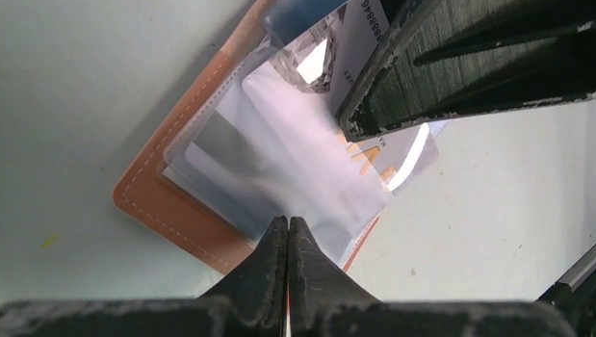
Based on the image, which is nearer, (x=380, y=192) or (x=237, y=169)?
(x=237, y=169)

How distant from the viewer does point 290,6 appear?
0.504ft

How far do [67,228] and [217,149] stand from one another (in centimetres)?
5.0

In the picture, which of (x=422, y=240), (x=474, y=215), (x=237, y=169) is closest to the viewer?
(x=237, y=169)

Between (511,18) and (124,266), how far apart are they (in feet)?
0.448

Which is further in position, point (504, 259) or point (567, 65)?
point (504, 259)

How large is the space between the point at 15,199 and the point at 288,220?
84 millimetres

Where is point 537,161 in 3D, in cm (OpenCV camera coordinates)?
(16.9, -0.5, 29.2)

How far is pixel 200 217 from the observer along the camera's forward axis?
0.139 m

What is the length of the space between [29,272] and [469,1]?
14.3 centimetres

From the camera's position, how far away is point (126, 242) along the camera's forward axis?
0.128m

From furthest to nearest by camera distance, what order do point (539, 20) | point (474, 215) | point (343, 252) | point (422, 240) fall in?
point (474, 215)
point (422, 240)
point (343, 252)
point (539, 20)

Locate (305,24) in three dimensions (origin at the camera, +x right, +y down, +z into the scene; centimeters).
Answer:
(0.3, -5.4, 15.6)

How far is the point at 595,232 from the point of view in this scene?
37.8 cm

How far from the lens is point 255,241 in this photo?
0.490 ft

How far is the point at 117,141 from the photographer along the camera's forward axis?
0.124 meters

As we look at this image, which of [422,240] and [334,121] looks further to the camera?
[422,240]

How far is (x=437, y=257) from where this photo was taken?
23.0 centimetres

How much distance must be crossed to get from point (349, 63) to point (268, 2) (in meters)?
0.037

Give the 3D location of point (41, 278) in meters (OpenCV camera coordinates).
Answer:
(-0.073, 0.031, 0.115)

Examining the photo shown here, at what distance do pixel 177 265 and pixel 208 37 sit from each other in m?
0.077

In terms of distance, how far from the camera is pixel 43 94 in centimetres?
11.1

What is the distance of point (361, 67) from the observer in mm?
146
